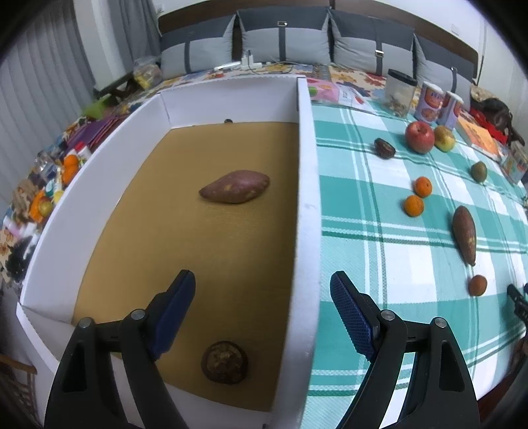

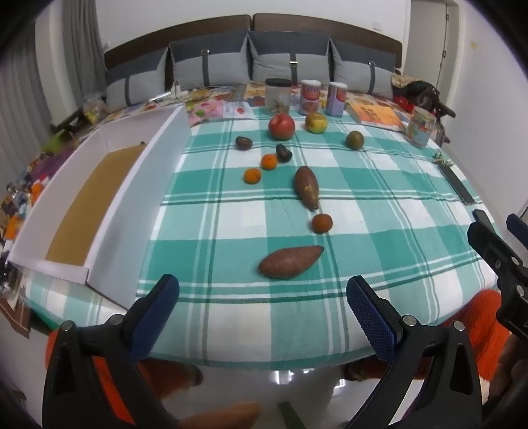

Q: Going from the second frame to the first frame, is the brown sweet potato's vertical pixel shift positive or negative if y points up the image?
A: Positive.
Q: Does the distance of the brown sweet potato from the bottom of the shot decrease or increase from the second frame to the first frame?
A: Increase.
